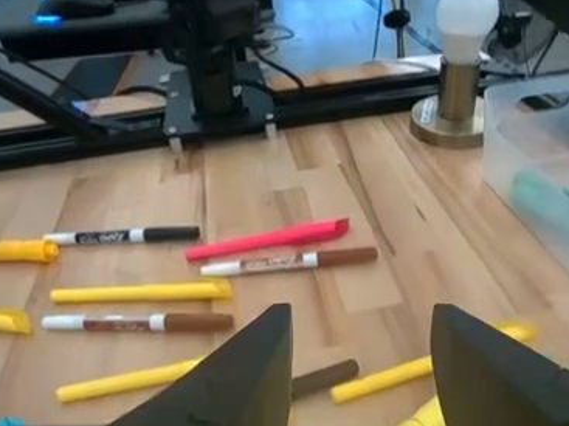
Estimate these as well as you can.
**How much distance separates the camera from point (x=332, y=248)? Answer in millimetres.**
about 403mm

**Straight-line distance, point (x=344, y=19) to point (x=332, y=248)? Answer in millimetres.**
about 3508mm

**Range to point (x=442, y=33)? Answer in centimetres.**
about 48.8cm

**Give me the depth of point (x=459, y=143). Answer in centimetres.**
about 51.0cm

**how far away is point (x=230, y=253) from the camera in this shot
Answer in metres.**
about 0.407m

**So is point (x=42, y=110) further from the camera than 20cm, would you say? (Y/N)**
Y

